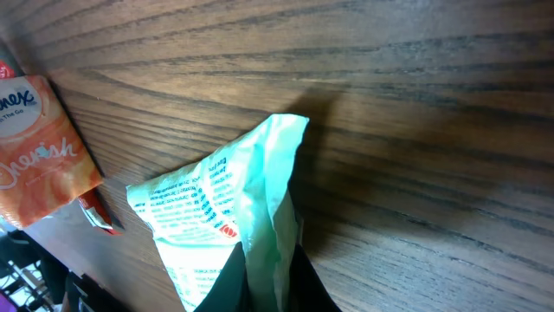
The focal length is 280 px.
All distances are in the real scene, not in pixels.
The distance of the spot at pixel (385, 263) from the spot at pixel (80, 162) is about 0.185 m.
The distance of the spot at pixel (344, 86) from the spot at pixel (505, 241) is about 0.054 m.
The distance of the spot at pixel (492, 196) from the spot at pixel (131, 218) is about 0.216 m.
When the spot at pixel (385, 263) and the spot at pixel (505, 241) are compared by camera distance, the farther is the spot at pixel (385, 263).
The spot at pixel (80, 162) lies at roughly 0.178 m from the camera.
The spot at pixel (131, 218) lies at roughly 0.207 m from the camera.
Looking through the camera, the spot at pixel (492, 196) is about 0.064 m away.
